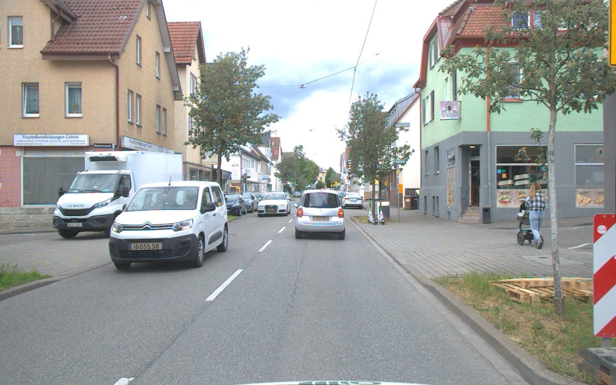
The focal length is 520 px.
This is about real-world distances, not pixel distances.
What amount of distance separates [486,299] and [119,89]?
68.5ft

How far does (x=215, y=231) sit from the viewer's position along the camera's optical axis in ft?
39.3

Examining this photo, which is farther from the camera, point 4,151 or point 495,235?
point 4,151

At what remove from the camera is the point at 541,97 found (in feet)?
23.3

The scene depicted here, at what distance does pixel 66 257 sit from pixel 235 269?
5.11 meters

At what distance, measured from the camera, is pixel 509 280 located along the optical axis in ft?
25.9

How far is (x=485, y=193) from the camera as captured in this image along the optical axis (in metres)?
23.5

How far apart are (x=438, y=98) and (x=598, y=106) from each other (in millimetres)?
22751

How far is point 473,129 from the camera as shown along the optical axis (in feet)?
77.2

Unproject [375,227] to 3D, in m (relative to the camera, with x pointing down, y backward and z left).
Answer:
(1.57, -22.24, -2.67)

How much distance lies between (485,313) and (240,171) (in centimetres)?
5439

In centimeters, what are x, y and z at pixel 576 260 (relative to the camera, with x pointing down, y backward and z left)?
(140, -1071, -543)

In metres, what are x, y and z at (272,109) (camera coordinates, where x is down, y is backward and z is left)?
(-4.14, -28.09, 2.20)

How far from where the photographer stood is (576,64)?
77.1 feet

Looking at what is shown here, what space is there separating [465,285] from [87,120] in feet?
66.9

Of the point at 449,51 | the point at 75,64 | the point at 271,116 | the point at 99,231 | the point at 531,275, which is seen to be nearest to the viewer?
the point at 449,51

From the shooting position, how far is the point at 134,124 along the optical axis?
85.0ft

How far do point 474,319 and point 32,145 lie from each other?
2232cm

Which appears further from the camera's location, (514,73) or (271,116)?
(271,116)

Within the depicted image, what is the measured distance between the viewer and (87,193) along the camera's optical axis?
1751 cm

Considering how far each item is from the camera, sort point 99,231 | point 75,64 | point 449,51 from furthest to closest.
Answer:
1. point 75,64
2. point 99,231
3. point 449,51

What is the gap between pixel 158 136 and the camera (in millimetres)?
29667
